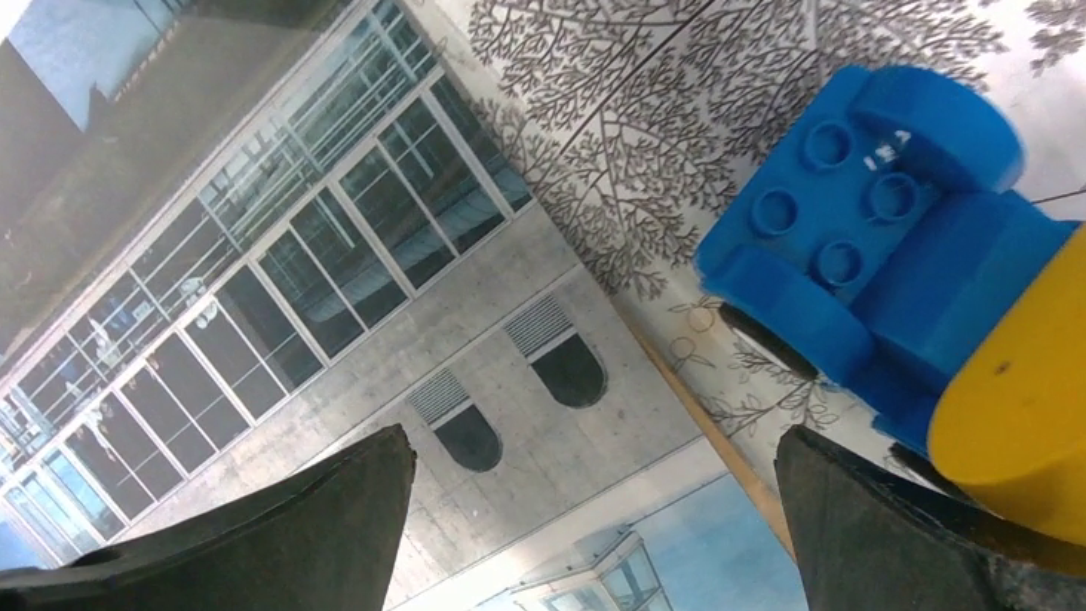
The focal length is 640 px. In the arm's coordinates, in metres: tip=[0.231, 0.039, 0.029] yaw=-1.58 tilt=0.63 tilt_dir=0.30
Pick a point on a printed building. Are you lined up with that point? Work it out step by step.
Printed building: pixel (333, 297)
Where the gripper would land if lowered straight down: (611, 412)
Error right in the picture ≈ -0.078 m
Error up in the picture ≈ 0.027 m
Picture right, in the arm's axes = (cos(yaw), sin(yaw)) = (cos(-1.58), sin(-1.58)) = (-0.009, -1.000)
Picture up, in the arm's axes = (-sin(yaw), cos(yaw)) = (1.000, -0.009)
Move = error right × picture right + error up × picture up = -0.078 × (-0.009, -1.000) + 0.027 × (1.000, -0.009) = (0.028, 0.078) m
Goal = tip + move = (0.231, 0.039) + (0.028, 0.078) = (0.259, 0.117) m
Distance to move = √(0.028² + 0.078²) = 0.083 m
Lined up (within 0.02 m)? 0.083 ≥ 0.02, so no
